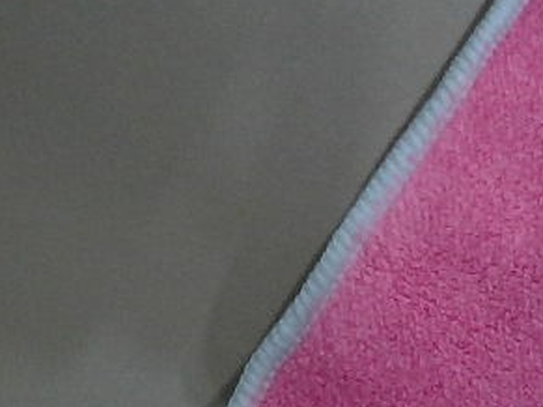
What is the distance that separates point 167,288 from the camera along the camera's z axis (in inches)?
7.23

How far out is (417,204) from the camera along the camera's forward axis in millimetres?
189

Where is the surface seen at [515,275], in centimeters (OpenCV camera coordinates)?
(5.5, 1.6, 19.3)

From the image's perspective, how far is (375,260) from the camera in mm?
189

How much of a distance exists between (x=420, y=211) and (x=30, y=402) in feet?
0.293

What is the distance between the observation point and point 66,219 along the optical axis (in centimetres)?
17.8

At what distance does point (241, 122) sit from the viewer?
181 mm

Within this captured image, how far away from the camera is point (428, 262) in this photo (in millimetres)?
190

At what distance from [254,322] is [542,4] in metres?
0.095

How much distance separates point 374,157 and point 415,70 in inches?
0.84

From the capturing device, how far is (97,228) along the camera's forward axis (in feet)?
0.588

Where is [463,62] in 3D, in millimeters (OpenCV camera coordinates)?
(42, -31, 188)

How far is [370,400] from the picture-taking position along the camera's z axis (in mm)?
190

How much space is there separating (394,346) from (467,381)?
0.019 m

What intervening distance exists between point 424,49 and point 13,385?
11.0 cm

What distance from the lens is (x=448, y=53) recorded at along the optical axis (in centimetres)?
18.8

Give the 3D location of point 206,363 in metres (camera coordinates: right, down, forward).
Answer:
(-0.014, 0.034, 0.188)

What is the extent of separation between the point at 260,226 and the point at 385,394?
4.6 cm
